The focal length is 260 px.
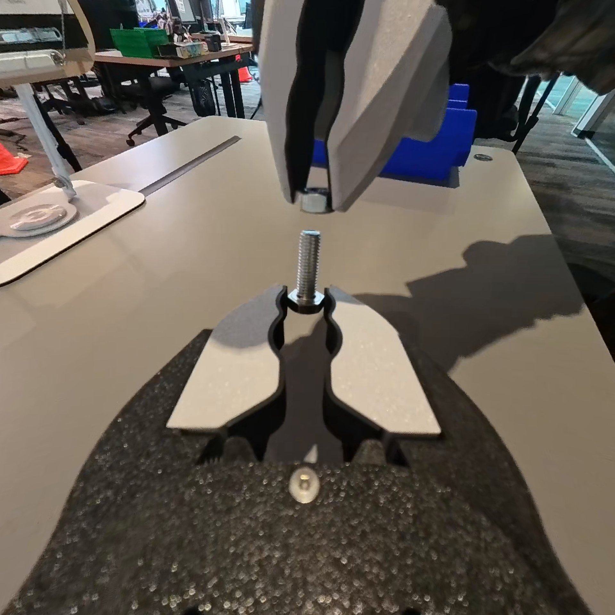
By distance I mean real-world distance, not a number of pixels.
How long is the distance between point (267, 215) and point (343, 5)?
0.286 meters

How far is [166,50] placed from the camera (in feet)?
5.570

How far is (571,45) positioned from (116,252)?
1.341 feet

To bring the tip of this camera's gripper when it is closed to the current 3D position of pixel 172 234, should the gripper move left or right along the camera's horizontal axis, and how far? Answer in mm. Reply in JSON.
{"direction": "left", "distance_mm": 175}

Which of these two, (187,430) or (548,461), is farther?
(548,461)

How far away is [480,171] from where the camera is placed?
478mm

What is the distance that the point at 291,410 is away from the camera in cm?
18.9

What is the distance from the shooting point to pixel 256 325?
97 mm

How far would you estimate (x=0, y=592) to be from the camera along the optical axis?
0.423ft

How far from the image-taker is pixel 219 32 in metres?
2.385

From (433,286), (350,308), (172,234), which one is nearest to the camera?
(350,308)

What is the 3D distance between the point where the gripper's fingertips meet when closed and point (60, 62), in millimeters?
399

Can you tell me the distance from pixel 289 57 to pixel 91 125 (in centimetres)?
451.0

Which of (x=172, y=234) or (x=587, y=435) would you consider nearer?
(x=587, y=435)

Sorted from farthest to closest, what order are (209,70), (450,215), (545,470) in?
(209,70) > (450,215) > (545,470)

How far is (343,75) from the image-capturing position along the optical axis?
81 mm

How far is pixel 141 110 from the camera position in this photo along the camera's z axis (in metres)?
3.540

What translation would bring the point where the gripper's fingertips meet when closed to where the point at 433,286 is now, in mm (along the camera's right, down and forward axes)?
(136, -12, 132)

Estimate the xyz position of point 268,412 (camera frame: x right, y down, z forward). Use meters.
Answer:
(-0.010, 0.028, 0.069)

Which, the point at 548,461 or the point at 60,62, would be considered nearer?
the point at 548,461

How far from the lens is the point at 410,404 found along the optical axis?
6.9 cm

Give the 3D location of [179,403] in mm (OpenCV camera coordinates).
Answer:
(-34, 25, 68)

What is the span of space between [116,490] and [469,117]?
1.696 ft

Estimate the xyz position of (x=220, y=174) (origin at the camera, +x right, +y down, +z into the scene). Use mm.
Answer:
(-156, -239, 463)

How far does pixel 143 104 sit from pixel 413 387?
11.162 ft

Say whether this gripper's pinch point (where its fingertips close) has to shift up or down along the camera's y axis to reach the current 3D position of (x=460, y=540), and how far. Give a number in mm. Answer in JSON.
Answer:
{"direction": "down", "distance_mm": 49}

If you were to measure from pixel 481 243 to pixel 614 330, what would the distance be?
15.6 centimetres
